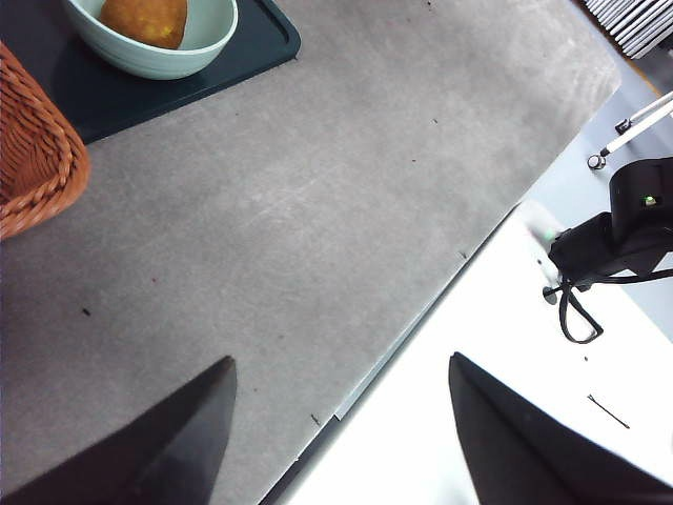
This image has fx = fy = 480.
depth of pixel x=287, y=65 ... 45.1 cm.
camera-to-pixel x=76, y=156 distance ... 25.6 cm.
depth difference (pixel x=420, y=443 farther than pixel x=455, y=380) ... 24.4 cm.
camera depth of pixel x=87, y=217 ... 30.8 cm.
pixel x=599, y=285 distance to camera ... 54.4 cm.
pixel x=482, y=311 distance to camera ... 44.2 cm.
